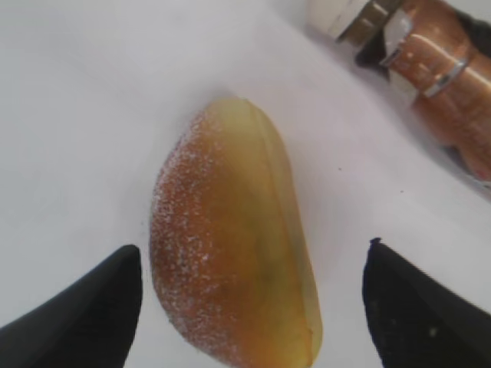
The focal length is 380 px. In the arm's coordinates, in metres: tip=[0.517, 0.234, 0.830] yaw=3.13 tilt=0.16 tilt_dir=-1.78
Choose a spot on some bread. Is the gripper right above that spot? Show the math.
Bread: pixel (234, 244)
Where the gripper would land: (251, 260)
Error right in the image ≈ -0.006 m
Error up in the image ≈ 0.005 m
Image right, in the arm's axes = (cos(yaw), sin(yaw)) = (cos(3.13), sin(3.13)) = (-1.000, 0.012)
Image up, in the arm's axes = (-sin(yaw), cos(yaw)) = (-0.012, -1.000)
Move = error right * image right + error up * image up = -0.006 * (-1.000, 0.012) + 0.005 * (-0.012, -1.000) = (0.006, -0.005) m
Goal = tip + move = (0.517, 0.234) + (0.006, -0.005) = (0.523, 0.229) m
Distance to move = sqrt(0.006^2 + (-0.005)^2) = 0.008 m
Lined up (within 0.02 m)? 0.008 < 0.02, so yes
